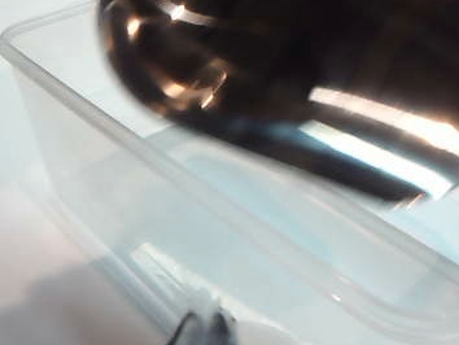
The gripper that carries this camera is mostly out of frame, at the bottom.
**does the box near [94, 125] fall within 20 centimeters of gripper tips
Return a boolean.**
true

